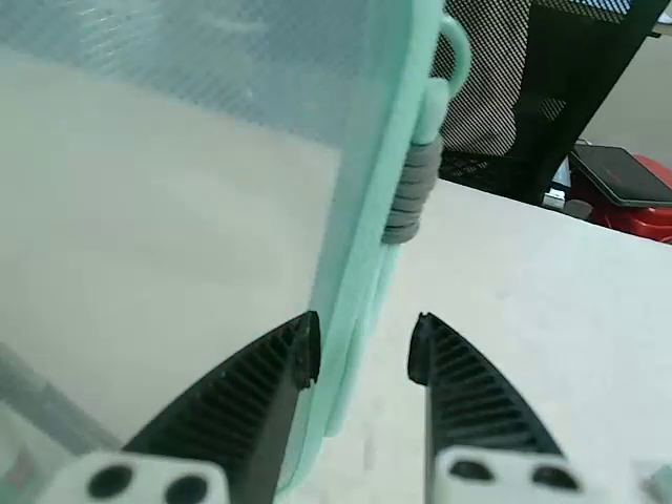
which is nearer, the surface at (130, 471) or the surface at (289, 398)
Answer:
Looks like the surface at (130, 471).
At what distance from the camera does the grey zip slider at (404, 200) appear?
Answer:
It's 12.9cm away.
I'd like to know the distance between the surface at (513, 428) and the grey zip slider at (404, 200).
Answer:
~6.4cm
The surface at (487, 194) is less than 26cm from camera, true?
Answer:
no
